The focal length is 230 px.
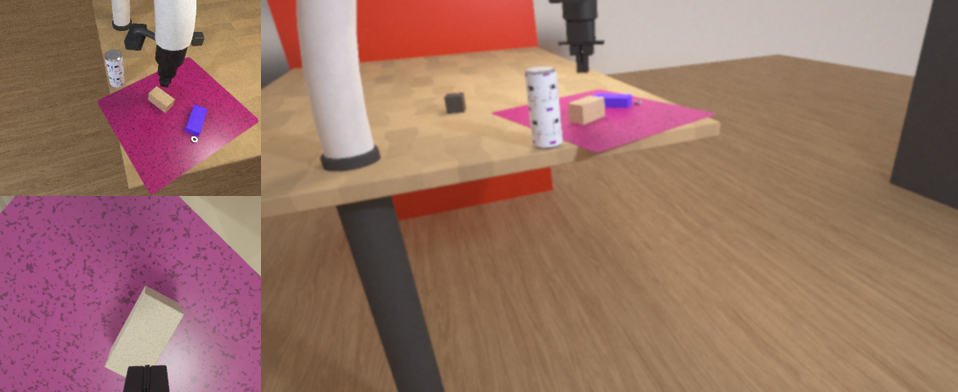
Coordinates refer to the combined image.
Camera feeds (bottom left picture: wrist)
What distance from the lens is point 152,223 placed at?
218mm

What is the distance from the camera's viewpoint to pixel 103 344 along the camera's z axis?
0.816 feet

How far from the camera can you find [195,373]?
24.8 centimetres

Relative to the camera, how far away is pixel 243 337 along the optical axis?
23.5 cm

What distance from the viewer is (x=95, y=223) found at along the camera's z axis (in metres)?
0.223

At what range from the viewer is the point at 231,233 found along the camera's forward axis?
21.5 cm

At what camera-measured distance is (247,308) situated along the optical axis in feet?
0.749
